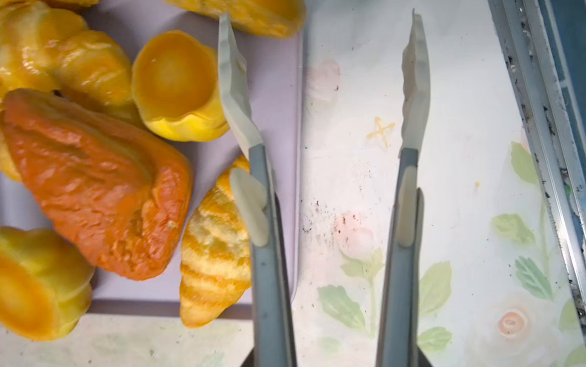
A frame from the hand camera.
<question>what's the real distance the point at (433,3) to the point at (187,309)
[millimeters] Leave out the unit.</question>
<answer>312</answer>
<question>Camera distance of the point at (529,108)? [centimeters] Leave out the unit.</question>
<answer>23.2</answer>
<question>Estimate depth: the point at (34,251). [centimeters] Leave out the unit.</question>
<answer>23.7</answer>
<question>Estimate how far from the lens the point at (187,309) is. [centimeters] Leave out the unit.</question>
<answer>24.0</answer>
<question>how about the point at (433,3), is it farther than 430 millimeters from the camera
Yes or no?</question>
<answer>no</answer>
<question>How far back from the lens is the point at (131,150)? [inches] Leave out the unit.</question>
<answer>8.6</answer>
